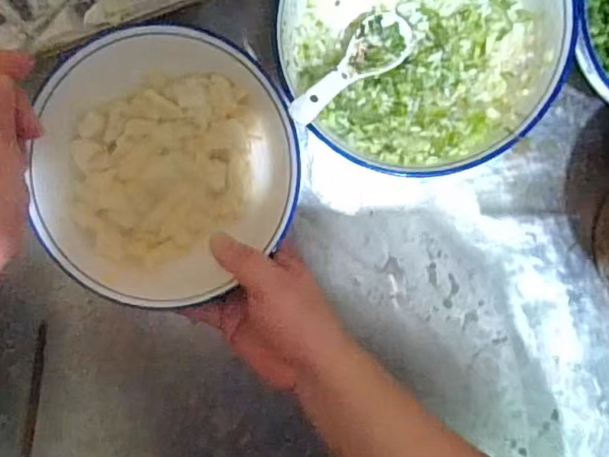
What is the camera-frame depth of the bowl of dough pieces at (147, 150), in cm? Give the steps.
Opposite edges: (163, 24), (163, 310)
True span across the line of sight ≈ 22.0 cm
Apparent span = 310 - 24 = 286 px
Focal length ≈ 590 px
Depth = focal length · true span / apparent span = 590 · 22.0 / 286 = 45.4 cm
